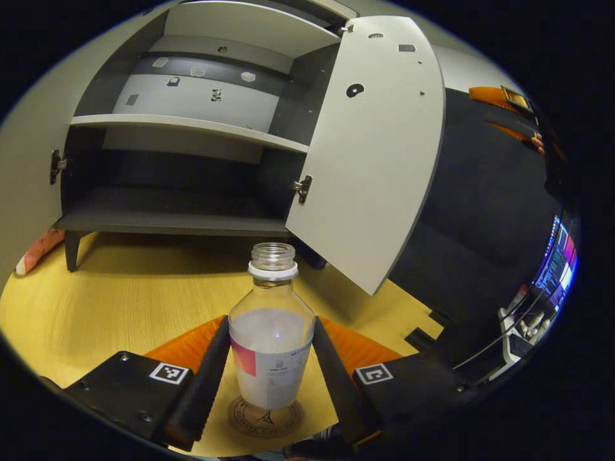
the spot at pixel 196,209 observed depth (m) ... 0.369
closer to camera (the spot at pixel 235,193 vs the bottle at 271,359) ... bottle at 271,359
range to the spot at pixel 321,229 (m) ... 0.341
